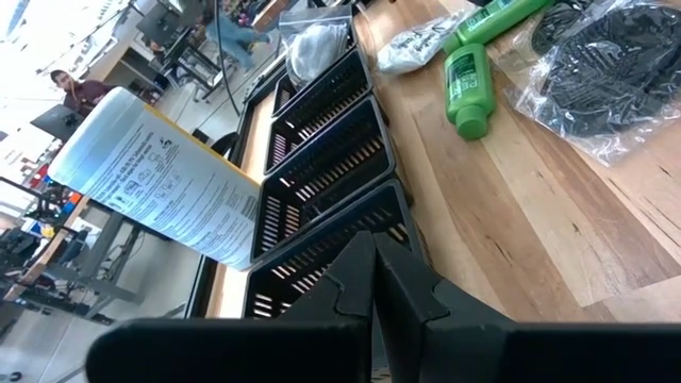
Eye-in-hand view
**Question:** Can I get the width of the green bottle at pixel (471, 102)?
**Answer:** 0.036 m.

